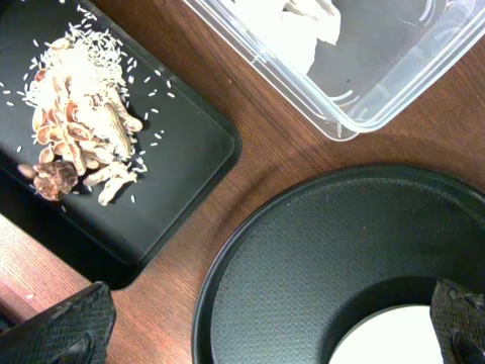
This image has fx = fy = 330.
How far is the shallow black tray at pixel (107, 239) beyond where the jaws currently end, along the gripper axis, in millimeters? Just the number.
193
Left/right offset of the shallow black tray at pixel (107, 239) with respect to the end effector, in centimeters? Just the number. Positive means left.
16.6
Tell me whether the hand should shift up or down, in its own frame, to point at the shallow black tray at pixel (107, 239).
down
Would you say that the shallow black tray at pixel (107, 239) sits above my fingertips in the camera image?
yes
